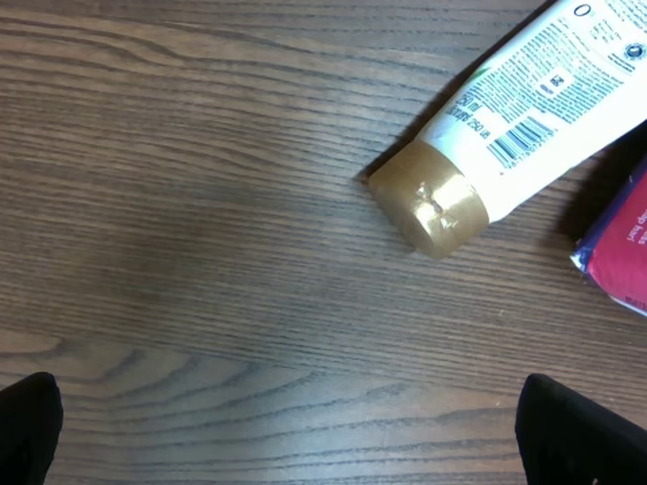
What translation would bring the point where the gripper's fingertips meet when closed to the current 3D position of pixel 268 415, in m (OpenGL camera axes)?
(-0.020, -0.060, -0.141)

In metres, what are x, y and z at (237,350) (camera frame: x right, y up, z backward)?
(-0.046, -0.057, -0.228)

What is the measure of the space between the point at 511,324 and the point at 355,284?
84 millimetres

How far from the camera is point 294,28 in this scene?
206mm

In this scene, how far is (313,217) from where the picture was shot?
0.220m

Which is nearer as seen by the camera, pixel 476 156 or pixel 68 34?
pixel 476 156

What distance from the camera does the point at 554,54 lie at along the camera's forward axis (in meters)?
0.186

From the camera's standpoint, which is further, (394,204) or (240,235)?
(240,235)

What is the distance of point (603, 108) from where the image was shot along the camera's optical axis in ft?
0.589

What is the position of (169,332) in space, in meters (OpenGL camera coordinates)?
(-0.082, -0.047, -0.224)

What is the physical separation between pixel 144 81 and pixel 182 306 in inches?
4.48

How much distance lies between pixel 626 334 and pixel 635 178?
8.8cm

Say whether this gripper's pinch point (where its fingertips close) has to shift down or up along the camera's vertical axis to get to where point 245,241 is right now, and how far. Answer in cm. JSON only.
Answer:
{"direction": "up", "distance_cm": 3.4}

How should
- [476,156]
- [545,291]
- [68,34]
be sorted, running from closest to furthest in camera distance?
[476,156], [68,34], [545,291]

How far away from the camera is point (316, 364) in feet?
0.762

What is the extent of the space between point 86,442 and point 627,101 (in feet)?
0.998

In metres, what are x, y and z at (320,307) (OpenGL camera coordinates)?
(-0.002, -0.034, -0.228)

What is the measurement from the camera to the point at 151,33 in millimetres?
201

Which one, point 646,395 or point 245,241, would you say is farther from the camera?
point 646,395

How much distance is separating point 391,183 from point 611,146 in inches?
4.76

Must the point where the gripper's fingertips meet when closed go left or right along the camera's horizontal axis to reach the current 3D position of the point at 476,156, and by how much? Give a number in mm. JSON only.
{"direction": "right", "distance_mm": 69}

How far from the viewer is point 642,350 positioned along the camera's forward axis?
243 mm

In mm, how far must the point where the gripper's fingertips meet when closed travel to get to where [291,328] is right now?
134

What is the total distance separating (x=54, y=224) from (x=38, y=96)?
63mm

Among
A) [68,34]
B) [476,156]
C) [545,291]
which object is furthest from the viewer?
[545,291]

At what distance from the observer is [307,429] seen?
0.238 m

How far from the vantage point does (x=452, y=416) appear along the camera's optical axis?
24.2cm
